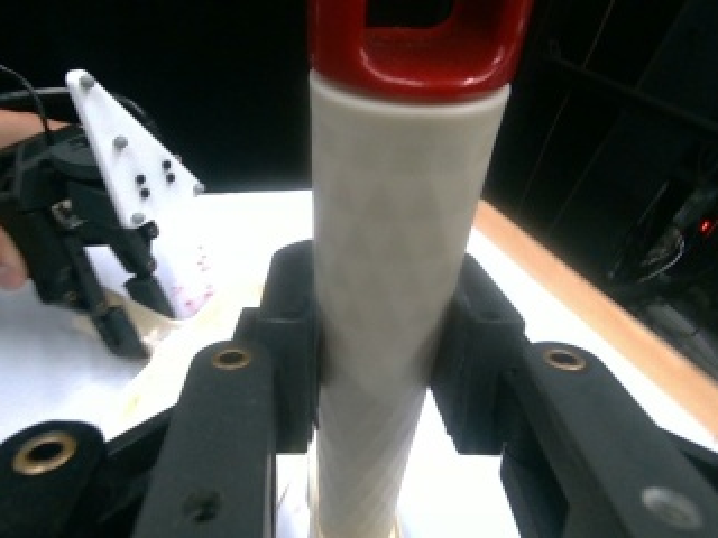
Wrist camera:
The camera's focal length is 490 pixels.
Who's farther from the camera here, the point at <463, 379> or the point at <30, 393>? The point at <30, 393>
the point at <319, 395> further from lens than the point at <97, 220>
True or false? False
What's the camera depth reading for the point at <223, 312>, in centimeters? 34.3 centimeters
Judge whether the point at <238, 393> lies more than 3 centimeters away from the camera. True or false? True
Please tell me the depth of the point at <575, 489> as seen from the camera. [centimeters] 5.6 centimeters
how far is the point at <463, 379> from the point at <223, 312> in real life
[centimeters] 28.7 centimeters
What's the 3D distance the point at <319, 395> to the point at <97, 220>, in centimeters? 19.7 centimeters
